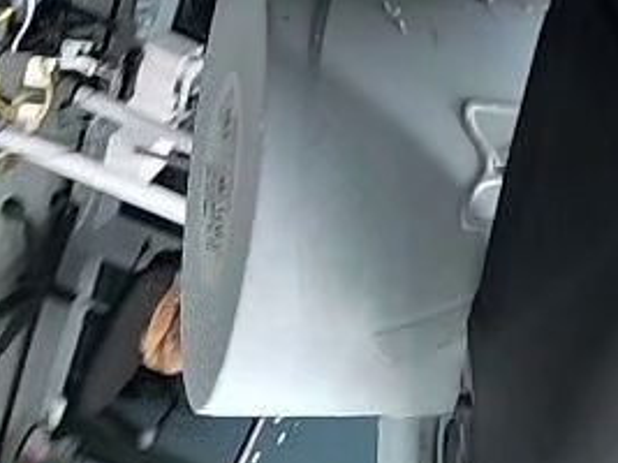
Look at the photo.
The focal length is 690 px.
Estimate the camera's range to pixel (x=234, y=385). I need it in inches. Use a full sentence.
The depth of pixel (x=234, y=385) is 3.3 in.
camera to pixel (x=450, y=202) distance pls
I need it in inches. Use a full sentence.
In camera coordinates, pixel (x=450, y=202) has a depth of 3.0 in.
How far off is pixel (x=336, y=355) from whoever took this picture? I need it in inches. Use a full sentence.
From where the picture was taken, pixel (x=336, y=355) is about 3.1 in away.
